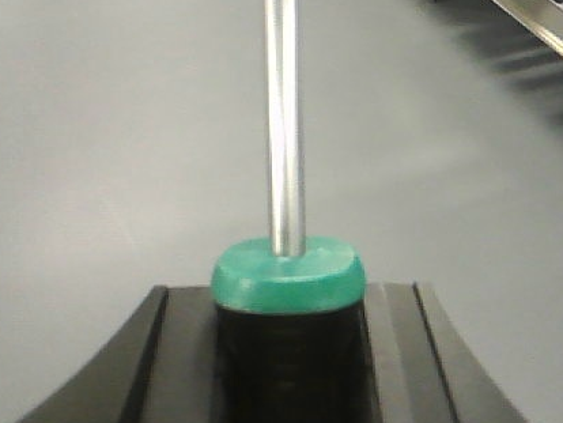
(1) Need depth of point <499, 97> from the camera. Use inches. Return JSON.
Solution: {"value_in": 79.2}
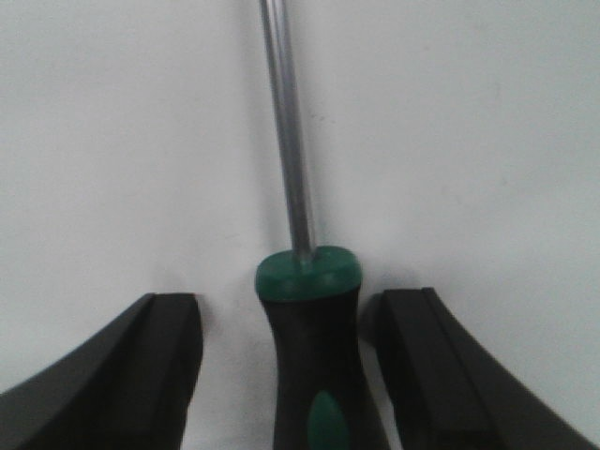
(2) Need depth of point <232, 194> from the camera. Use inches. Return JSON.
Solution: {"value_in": 4.8}
